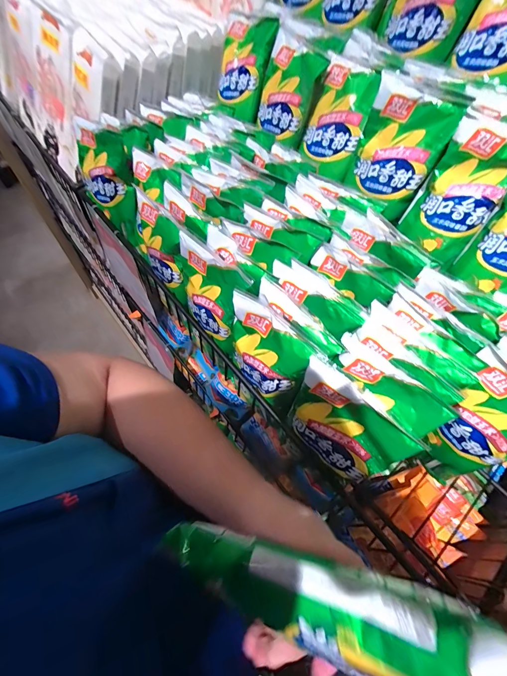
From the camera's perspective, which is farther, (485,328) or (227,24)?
(227,24)

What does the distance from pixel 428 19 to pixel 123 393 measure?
555 millimetres

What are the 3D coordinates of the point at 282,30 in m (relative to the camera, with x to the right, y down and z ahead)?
(0.040, -0.423, 0.420)

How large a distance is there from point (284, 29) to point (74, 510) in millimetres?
600

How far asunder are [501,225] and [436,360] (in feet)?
0.57

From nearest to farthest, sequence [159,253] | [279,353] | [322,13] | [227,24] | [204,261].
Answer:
1. [279,353]
2. [204,261]
3. [159,253]
4. [322,13]
5. [227,24]

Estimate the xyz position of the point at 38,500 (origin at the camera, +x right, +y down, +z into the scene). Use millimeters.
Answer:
(-131, 99, 186)

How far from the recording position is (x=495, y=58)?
33.9 centimetres

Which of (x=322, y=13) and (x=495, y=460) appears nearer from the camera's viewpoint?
(x=495, y=460)

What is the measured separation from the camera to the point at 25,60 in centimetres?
54.2

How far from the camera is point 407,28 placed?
1.243 feet

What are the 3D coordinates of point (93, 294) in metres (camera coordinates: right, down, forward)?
(-0.867, -0.234, 1.659)

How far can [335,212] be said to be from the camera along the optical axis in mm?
394

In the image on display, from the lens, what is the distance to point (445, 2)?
34.7 cm

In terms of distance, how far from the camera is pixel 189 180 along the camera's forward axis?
0.39 m

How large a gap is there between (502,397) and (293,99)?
45.2 centimetres

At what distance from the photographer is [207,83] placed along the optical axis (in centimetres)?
55.3

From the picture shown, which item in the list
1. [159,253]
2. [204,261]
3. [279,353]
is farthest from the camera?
[159,253]

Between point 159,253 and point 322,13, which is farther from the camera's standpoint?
point 322,13

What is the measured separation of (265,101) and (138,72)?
0.19 meters

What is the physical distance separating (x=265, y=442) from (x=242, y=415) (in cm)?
7.2

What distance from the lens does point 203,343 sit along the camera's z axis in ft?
1.47

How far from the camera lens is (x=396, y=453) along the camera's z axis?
0.823ft
